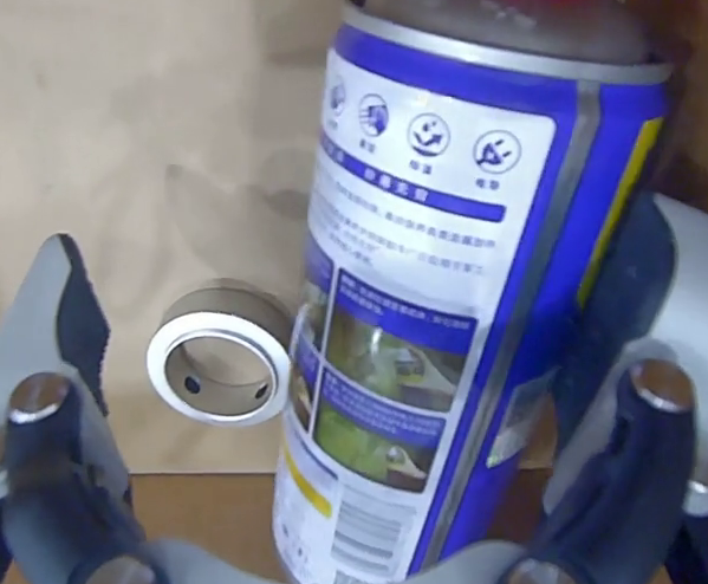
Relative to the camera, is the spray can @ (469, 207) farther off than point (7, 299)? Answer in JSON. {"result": false}
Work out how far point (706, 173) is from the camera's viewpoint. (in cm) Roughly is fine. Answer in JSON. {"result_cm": 11}
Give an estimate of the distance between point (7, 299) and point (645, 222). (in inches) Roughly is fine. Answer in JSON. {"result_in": 8}
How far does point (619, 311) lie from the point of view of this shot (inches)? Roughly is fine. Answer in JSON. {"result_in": 4}
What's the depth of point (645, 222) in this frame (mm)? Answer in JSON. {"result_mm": 93}
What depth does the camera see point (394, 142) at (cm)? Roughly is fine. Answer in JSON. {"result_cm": 9}
